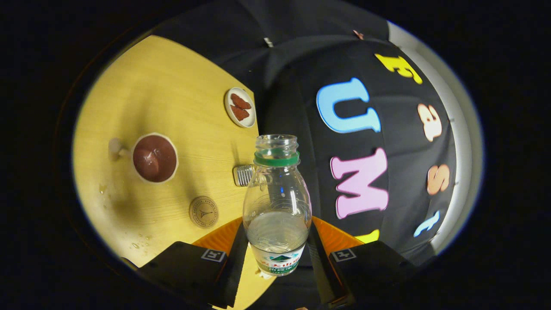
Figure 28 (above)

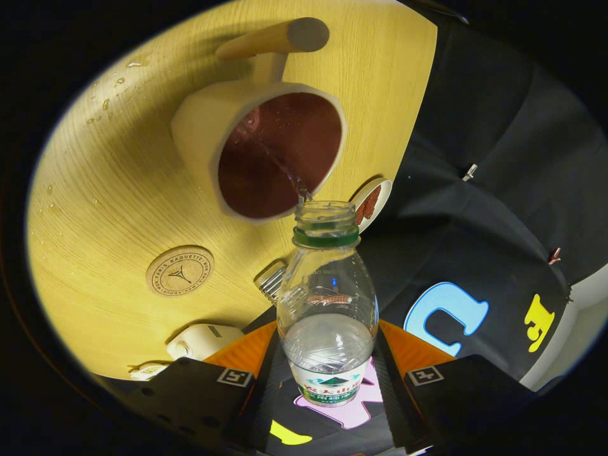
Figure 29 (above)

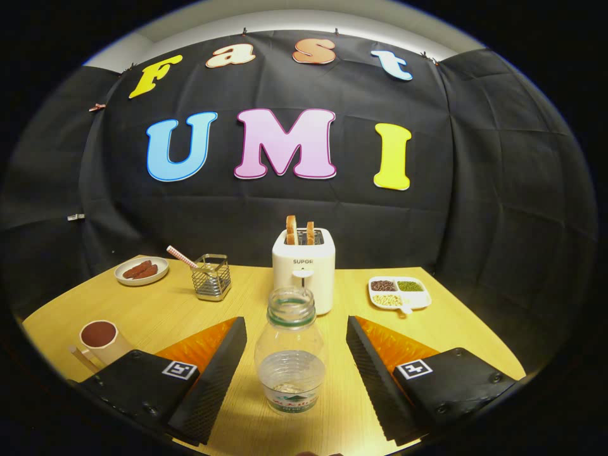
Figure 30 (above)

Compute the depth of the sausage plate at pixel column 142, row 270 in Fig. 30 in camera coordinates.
51 centimeters.
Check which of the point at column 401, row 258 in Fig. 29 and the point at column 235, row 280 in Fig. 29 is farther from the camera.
The point at column 401, row 258 in Fig. 29.
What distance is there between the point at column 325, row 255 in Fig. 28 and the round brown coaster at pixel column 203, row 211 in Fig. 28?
34 centimeters.
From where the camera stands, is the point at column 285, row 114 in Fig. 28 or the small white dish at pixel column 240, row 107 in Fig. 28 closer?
The small white dish at pixel column 240, row 107 in Fig. 28.
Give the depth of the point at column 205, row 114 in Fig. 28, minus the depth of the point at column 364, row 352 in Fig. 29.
29 centimeters.
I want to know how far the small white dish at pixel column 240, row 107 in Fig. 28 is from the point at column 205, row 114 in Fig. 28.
21 centimeters.
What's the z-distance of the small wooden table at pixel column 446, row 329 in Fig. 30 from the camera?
30 centimeters.
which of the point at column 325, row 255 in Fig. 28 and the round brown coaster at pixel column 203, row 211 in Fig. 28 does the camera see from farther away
The round brown coaster at pixel column 203, row 211 in Fig. 28.
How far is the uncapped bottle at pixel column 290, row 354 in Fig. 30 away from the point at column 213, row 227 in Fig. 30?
67 centimeters.
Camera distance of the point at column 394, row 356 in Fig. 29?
8 centimeters.
